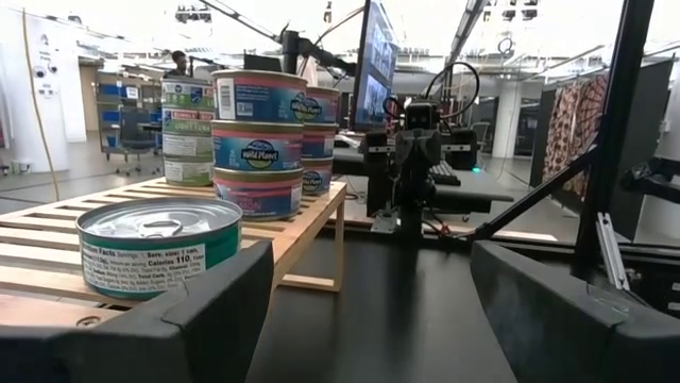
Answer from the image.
Query: What distance separates the green tin seen at (159, 244) from the camera (inches)? Just the number.
Result: 6.5
Query: Of the spot at pixel (248, 294) and the spot at pixel (430, 244), which one is farther from the camera?
Result: spot at pixel (430, 244)
Query: How far is it from the spot at pixel (125, 139) over to the green tin seen at (159, 244) (inches)? Just the number.
Result: 240.1
Query: I need the actual distance from the spot at pixel (267, 86) to the spot at pixel (513, 172), not the on-screen one. Measure in inches. Just the number.
Result: 231.5
